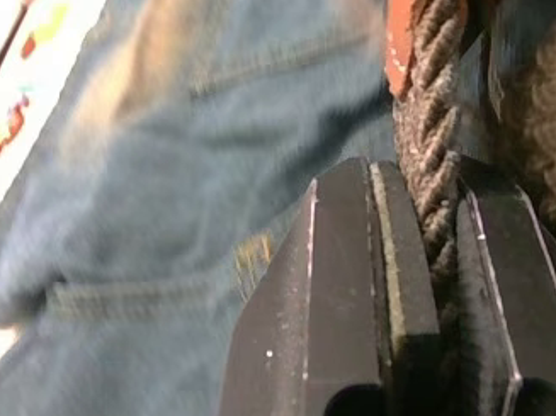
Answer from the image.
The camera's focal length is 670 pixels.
> How far off is point (509, 236) from whoever took this picture?
6.6 centimeters
> From the camera, how far is point (29, 415)?
28.8 centimeters
> At what distance from the camera does point (504, 379) appear?
5.8 centimeters
> For point (339, 284) and point (29, 101), which is farther from the camera?
point (29, 101)
> What distance separates point (29, 101) from point (29, 415)?
35.7 centimeters
> Measured from the camera, is point (138, 291) farther than point (186, 4)? (yes/no)
no
